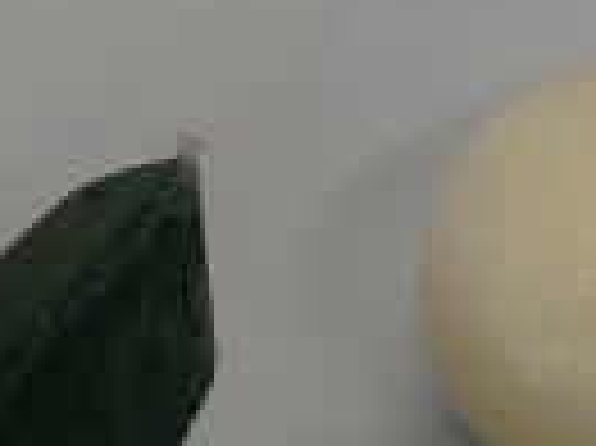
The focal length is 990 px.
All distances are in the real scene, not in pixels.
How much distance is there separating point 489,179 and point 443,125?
48mm

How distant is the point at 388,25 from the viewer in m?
0.20

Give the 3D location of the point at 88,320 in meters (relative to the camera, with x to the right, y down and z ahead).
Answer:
(-0.015, 0.007, 0.079)

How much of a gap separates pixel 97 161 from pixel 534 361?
95 mm

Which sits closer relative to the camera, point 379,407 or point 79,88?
point 379,407

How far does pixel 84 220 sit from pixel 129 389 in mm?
15

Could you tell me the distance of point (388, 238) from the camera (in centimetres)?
17.3

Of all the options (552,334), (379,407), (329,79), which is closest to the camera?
(552,334)

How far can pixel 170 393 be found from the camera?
9.3cm

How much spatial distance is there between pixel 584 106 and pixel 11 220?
10.2 cm

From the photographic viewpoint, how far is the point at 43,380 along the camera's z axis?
0.07m

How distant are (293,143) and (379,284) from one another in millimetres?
33

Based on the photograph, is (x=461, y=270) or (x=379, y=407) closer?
(x=461, y=270)

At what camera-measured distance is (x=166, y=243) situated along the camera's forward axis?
9.1 cm

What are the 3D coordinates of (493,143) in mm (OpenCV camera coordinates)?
(28, -11, 140)

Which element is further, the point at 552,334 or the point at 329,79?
the point at 329,79

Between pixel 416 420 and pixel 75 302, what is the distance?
0.295ft

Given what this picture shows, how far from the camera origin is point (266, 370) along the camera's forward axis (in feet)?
0.54

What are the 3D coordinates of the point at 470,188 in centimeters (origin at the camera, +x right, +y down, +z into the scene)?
(2.4, -0.5, 13.8)

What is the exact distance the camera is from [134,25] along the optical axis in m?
0.20

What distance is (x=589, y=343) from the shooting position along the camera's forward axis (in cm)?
12.4

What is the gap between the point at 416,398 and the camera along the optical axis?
0.520ft

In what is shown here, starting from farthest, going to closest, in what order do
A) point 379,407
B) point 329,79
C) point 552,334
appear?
point 329,79, point 379,407, point 552,334
